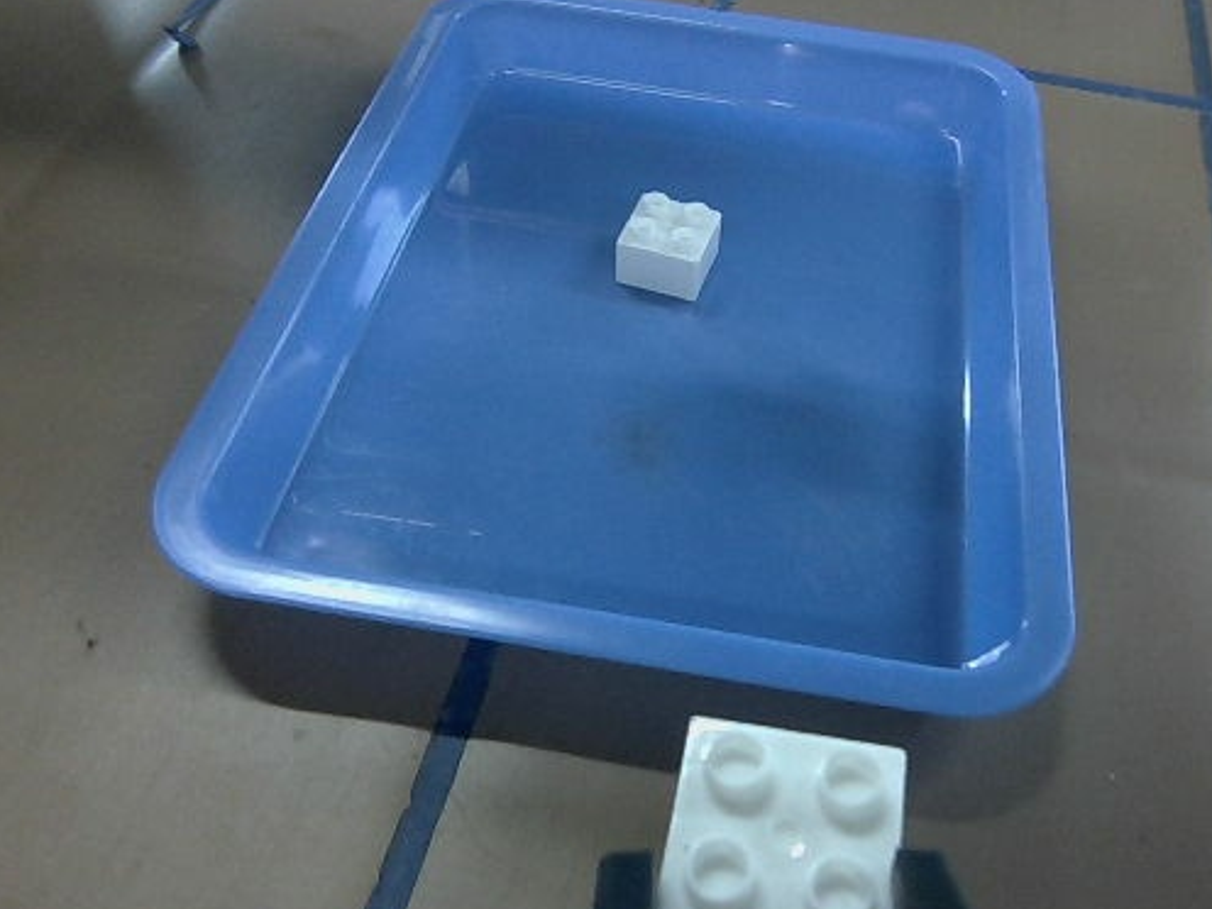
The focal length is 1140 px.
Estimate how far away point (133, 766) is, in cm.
30.7
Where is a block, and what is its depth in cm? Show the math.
Location: (785, 832)
Edges: (669, 841), (888, 881)
Apparent span = √((888 − 669)² + (881 − 841)²) = 223 px
Physical span ≈ 3.0 cm
Distance = focal length × physical span / apparent span = 1140 × 3.0 / 223 = 15.3 cm
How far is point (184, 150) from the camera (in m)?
0.475
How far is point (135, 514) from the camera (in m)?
0.358
